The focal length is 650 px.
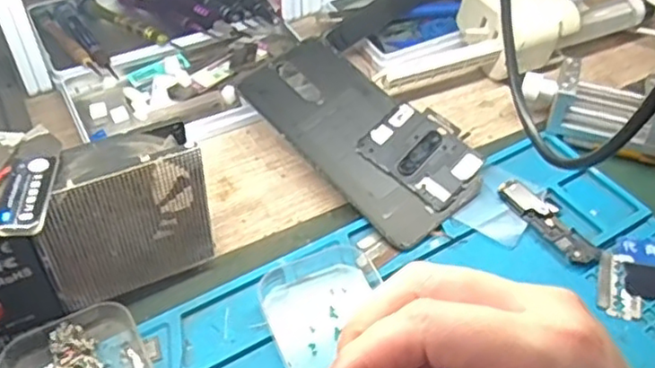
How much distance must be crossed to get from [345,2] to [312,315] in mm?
303

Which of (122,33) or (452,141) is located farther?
(122,33)

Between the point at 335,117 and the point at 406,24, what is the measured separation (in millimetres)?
153

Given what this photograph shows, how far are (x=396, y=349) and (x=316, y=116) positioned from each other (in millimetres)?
237

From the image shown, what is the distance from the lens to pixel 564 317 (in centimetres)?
20.2

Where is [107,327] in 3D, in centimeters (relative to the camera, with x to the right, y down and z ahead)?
(-11.1, 7.2, 32.6)

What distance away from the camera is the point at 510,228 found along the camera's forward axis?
37.9cm

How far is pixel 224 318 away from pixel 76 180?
0.105m

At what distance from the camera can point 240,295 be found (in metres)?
0.346

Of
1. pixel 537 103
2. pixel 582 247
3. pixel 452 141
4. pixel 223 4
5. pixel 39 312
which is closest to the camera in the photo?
pixel 39 312

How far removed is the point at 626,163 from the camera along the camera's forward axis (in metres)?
0.421

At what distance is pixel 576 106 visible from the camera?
42.5cm

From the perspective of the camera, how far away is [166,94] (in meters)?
0.458

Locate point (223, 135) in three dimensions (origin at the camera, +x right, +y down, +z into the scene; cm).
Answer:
(-7.1, -3.3, 44.2)

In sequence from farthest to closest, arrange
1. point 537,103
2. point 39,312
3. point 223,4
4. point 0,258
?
1. point 223,4
2. point 537,103
3. point 39,312
4. point 0,258

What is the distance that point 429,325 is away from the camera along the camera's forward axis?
19.9 cm

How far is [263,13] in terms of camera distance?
0.505 m

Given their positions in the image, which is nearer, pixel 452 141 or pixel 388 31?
pixel 452 141

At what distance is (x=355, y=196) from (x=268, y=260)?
2.55 inches

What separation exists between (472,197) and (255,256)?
0.134 m

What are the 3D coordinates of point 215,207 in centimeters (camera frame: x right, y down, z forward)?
(-6.9, 1.5, 39.7)

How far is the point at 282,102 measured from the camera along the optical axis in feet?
1.377

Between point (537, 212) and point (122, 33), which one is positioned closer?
point (537, 212)
